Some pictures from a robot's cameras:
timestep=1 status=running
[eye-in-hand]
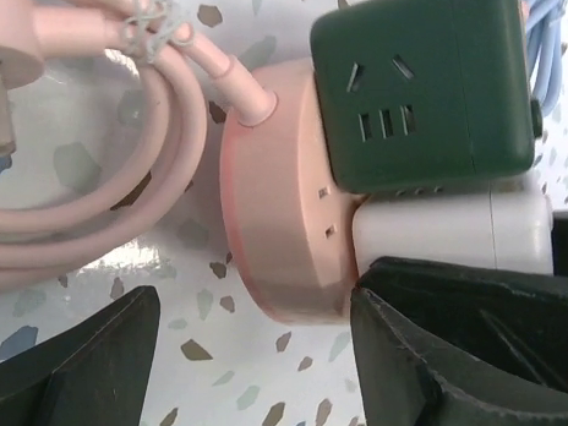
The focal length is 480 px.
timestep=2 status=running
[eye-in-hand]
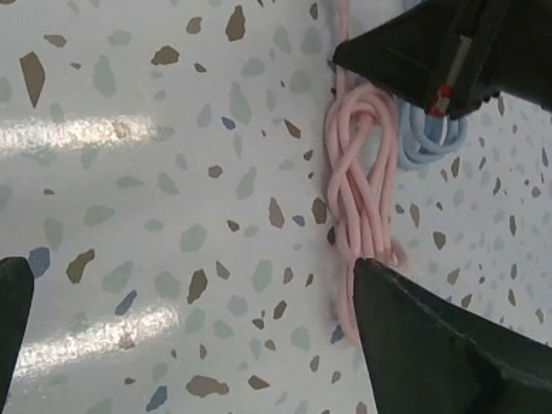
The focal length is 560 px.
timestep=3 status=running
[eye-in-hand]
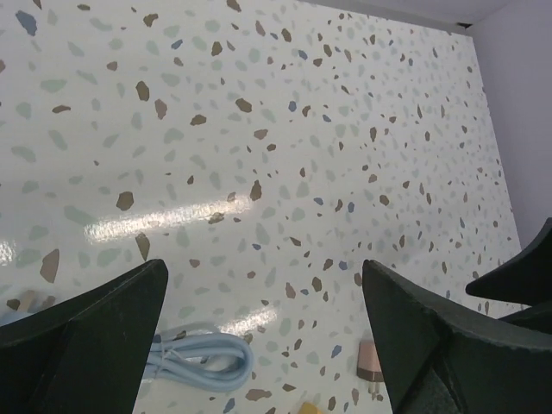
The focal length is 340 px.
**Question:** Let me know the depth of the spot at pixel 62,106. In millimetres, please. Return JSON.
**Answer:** {"estimate_mm": 295}

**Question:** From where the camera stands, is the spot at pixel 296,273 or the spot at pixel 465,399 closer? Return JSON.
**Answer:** {"estimate": "spot at pixel 465,399"}

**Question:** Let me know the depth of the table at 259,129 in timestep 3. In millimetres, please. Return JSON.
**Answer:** {"estimate_mm": 403}

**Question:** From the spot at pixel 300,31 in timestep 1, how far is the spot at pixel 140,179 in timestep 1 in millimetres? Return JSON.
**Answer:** {"estimate_mm": 98}

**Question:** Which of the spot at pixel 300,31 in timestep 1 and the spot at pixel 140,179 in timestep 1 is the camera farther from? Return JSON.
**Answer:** {"estimate": "spot at pixel 300,31 in timestep 1"}

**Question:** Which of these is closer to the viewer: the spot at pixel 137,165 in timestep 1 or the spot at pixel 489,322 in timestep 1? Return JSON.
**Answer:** {"estimate": "spot at pixel 489,322 in timestep 1"}

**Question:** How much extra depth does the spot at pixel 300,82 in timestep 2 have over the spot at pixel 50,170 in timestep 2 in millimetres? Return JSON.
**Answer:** {"estimate_mm": 115}

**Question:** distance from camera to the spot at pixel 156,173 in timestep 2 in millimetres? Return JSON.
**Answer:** {"estimate_mm": 305}

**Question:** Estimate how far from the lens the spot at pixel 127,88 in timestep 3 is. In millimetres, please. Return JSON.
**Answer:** {"estimate_mm": 327}

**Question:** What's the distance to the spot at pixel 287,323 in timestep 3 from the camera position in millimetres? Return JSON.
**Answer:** {"estimate_mm": 389}

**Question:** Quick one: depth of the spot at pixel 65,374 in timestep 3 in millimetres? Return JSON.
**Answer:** {"estimate_mm": 78}

